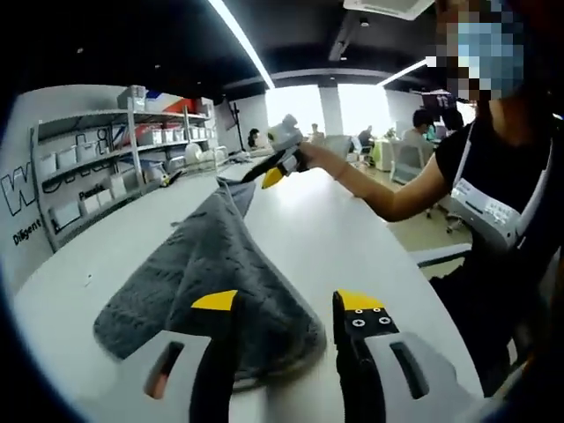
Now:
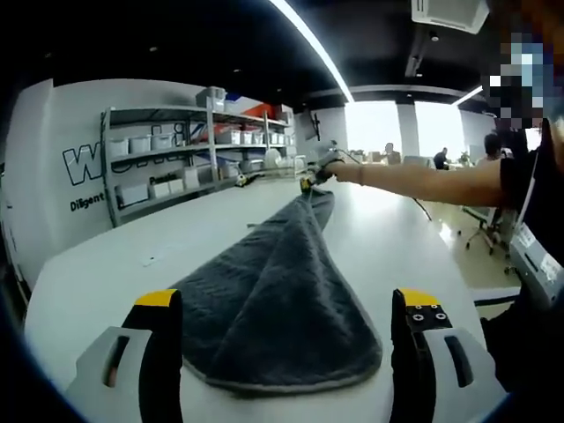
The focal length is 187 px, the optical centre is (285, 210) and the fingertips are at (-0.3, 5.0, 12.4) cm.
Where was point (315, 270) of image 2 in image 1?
[237, 257]
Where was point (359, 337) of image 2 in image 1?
[295, 320]
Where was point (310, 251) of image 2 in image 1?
[230, 238]
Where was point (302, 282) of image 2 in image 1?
[226, 271]
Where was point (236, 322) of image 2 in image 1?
[169, 324]
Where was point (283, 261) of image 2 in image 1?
[205, 253]
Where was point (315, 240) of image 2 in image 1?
[235, 226]
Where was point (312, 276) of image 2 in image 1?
[235, 263]
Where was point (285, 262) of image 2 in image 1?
[207, 254]
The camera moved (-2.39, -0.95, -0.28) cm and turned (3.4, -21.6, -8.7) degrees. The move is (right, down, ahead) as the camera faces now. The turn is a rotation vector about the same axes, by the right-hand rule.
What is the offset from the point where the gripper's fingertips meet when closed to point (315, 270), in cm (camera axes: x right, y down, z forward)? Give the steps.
Match in image 1: (237, 257)
Lens distortion: too large to triangulate
Estimated depth ≈ 26.0 cm
Right of the camera ≈ 4.3 cm
Down from the camera ≈ 8.8 cm
From the fingertips = (right, down, depth) - fingertips = (4.3, 8.8, 26.0) - (-0.3, 5.0, 12.4) = (4.6, 3.8, 13.6) cm
Between the fingers? no
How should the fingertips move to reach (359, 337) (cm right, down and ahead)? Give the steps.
Match in image 1: (295, 320)
Lens distortion: too large to triangulate
Estimated depth ≈ 14.1 cm
Right of the camera ≈ 7.3 cm
Down from the camera ≈ 12.4 cm
From the fingertips = (right, down, depth) - fingertips = (7.3, 12.4, 14.1) - (-0.3, 5.0, 12.4) = (7.6, 7.4, 1.7) cm
Between the fingers? no
